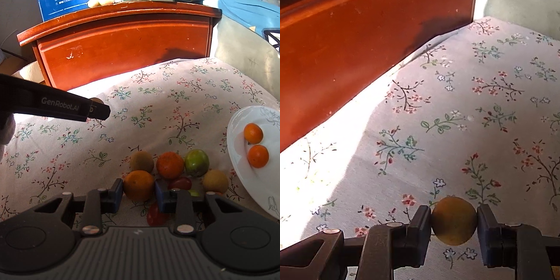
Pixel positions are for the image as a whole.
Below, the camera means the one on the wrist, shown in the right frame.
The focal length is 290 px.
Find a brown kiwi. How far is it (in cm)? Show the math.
Location: (454, 220)
Edge pixels: (454, 196), (454, 245)
Span in pixels = 245 - 196 = 49 px
Actual span: about 2.5 cm
Depth = focal length * actual span / span in pixels = 290 * 2.5 / 49 = 14.8 cm
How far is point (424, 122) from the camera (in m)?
0.285
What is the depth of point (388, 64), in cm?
33.5
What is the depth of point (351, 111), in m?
0.283
